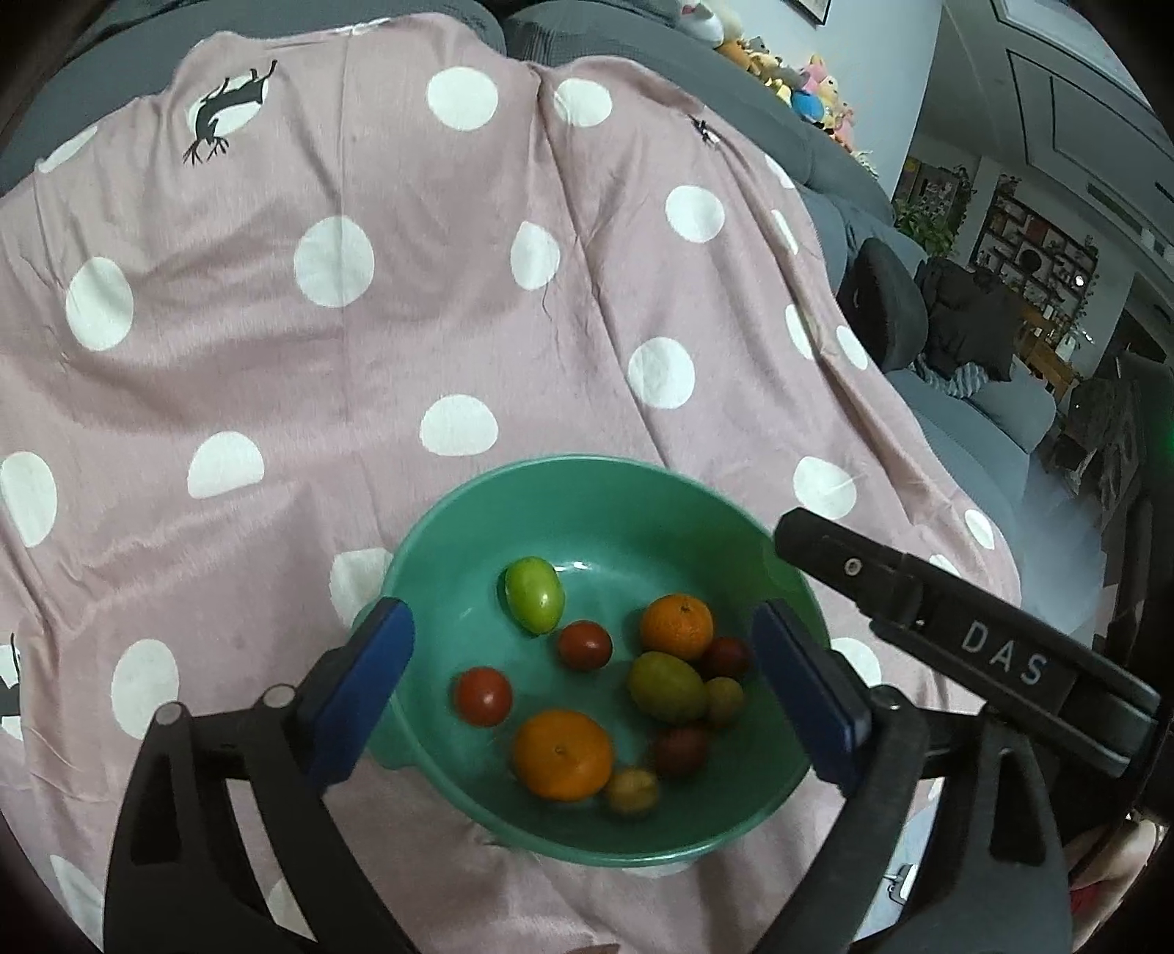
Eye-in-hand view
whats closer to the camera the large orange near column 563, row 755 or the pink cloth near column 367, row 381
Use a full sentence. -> When the large orange near column 563, row 755 and the pink cloth near column 367, row 381 are compared by distance to the camera, the closer is the large orange.
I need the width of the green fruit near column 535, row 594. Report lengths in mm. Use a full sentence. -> A gripper closing on the green fruit near column 535, row 594 needs an opening of about 33 mm.
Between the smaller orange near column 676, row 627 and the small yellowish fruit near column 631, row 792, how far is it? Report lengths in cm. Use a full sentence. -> The distance separating the small yellowish fruit near column 631, row 792 and the smaller orange near column 676, row 627 is roughly 9 cm.
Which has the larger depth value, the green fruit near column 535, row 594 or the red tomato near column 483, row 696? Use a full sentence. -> Of the two, the green fruit near column 535, row 594 and the red tomato near column 483, row 696, the farther is the green fruit.
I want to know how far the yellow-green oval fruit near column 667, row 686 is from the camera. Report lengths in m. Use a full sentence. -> The camera sees the yellow-green oval fruit near column 667, row 686 at a depth of 0.21 m.
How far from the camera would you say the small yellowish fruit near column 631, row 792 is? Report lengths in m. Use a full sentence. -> The distance between the lens and the small yellowish fruit near column 631, row 792 is 0.17 m.
